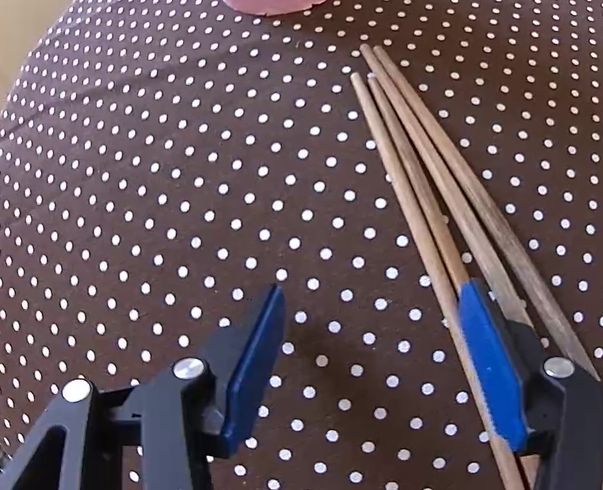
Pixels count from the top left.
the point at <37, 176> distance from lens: 169 mm
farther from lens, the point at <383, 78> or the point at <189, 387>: the point at <383, 78>
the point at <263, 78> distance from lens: 167 mm
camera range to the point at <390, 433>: 116 mm
